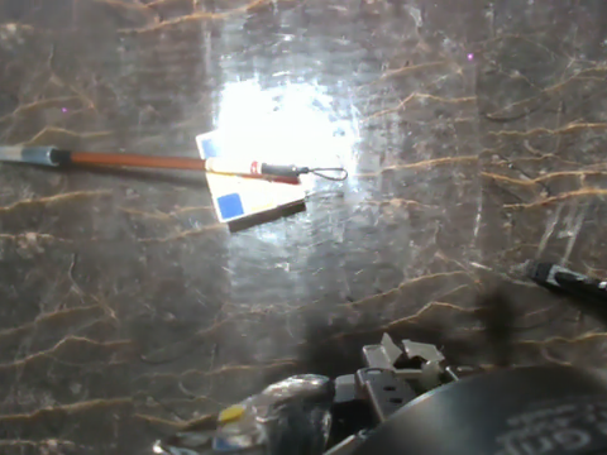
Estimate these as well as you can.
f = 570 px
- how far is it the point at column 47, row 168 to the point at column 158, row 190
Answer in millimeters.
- 79 millimeters
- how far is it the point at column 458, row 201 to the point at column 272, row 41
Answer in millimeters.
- 173 millimeters
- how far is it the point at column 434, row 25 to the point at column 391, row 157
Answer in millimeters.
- 96 millimeters
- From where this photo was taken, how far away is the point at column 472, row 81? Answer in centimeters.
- Roughly 40.4 centimeters.
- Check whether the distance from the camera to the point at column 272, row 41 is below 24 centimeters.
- No.
